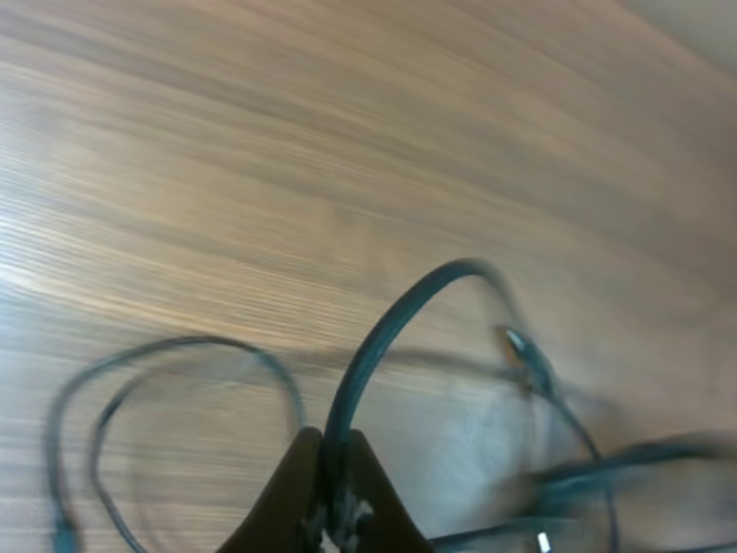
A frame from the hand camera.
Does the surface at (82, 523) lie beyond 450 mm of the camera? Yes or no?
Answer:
No
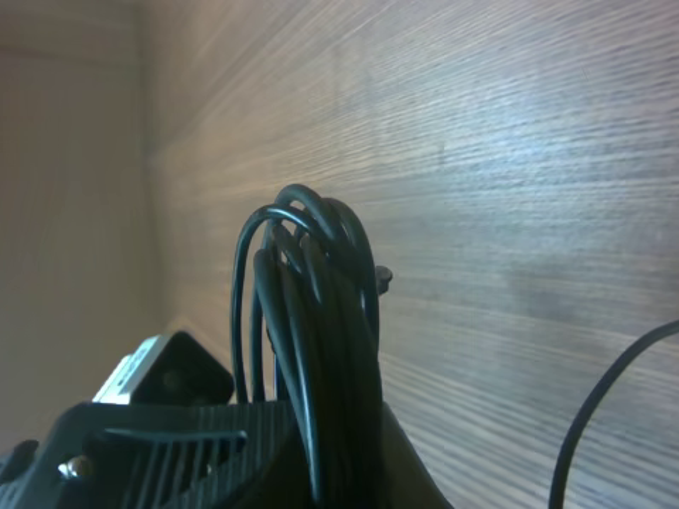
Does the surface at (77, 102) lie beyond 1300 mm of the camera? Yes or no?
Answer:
No
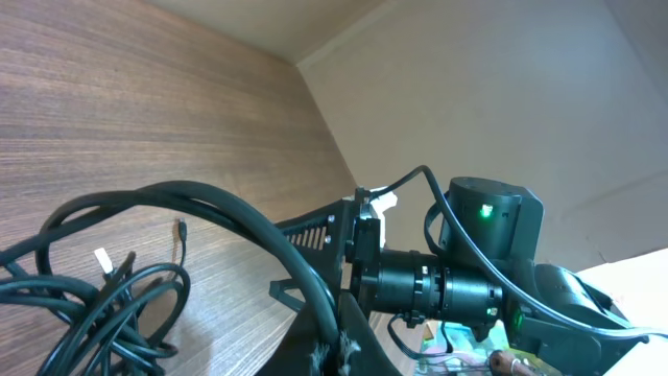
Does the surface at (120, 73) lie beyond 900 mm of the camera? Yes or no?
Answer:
No
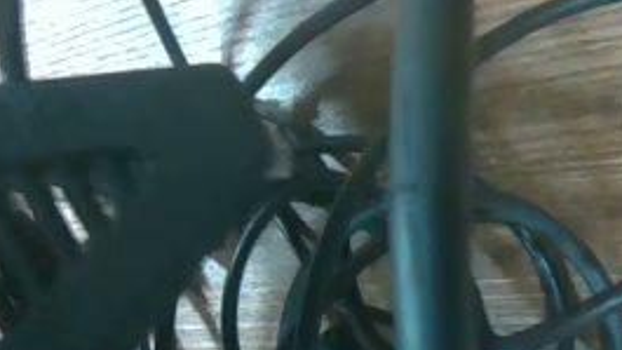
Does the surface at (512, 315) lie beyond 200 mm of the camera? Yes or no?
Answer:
No
